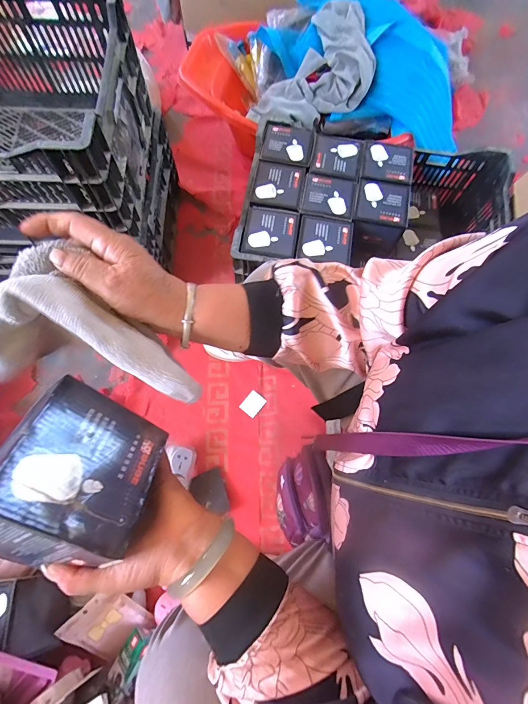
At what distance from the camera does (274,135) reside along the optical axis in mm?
803

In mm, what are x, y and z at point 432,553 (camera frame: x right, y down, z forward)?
(105, 126, 209)

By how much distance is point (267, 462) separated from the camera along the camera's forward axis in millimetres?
776

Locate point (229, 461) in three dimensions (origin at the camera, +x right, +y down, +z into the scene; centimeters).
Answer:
(-8.1, 26.0, 78.9)

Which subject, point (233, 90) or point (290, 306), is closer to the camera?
point (290, 306)

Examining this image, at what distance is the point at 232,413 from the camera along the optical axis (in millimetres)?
818

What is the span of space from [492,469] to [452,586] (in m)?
0.070

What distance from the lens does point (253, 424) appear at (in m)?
0.809

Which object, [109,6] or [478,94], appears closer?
[109,6]

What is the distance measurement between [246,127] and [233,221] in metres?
0.245

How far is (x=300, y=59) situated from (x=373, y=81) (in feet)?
0.763

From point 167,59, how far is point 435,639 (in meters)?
1.692

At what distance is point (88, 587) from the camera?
0.269 m

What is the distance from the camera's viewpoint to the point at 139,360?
0.275 metres

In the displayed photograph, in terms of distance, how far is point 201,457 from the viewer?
0.789 m

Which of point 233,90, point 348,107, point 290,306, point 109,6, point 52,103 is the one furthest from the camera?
point 233,90

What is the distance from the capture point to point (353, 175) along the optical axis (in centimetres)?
77.1

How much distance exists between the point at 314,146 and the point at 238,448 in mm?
741

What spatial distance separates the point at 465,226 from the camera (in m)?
0.969

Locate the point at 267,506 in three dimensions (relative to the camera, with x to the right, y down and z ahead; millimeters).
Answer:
(8, 350, 756)

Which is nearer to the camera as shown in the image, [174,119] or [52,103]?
[52,103]

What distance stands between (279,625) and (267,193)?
0.744 metres

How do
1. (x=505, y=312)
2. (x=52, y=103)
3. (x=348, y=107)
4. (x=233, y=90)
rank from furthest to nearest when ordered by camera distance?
(x=233, y=90) → (x=348, y=107) → (x=52, y=103) → (x=505, y=312)
